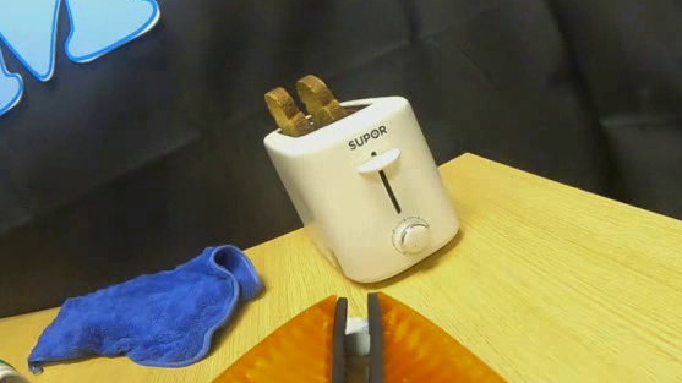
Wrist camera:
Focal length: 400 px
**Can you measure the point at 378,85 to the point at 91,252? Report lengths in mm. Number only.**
525

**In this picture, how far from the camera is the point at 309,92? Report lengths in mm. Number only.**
378

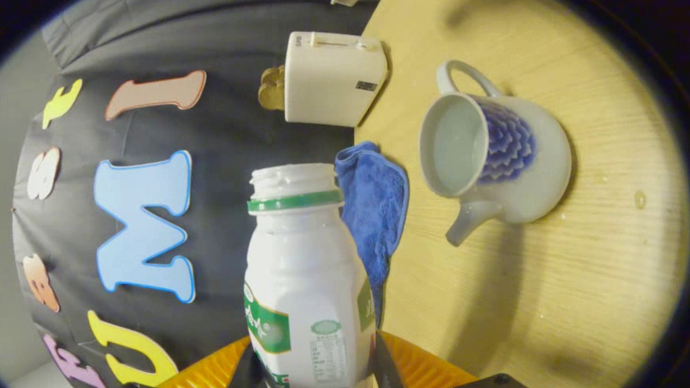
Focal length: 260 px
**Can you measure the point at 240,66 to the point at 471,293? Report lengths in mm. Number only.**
723

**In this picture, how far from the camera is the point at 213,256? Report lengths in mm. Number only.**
471

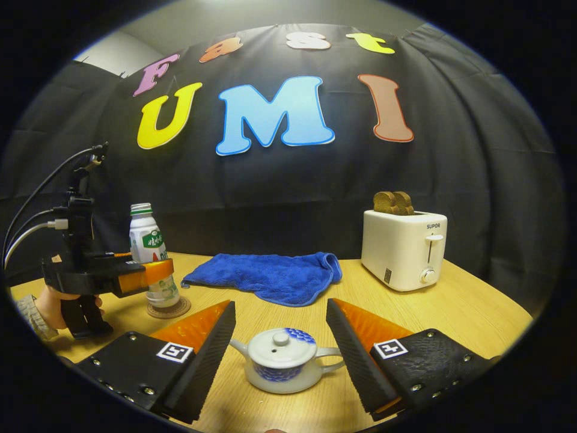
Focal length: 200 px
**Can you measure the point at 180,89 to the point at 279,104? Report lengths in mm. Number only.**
424

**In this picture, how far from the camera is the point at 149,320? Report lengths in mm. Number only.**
202

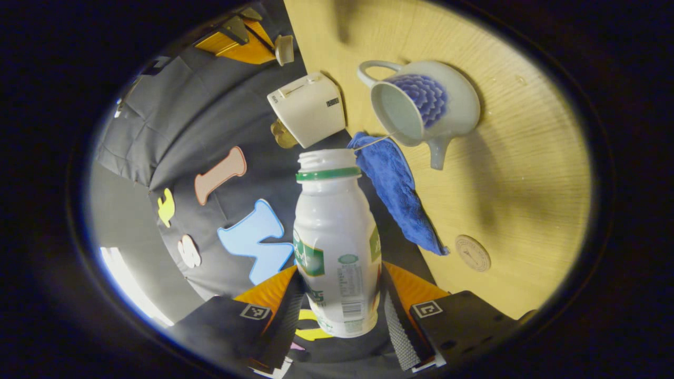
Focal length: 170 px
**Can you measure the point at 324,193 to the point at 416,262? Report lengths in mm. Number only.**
613

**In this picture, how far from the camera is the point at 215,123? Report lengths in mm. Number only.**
599

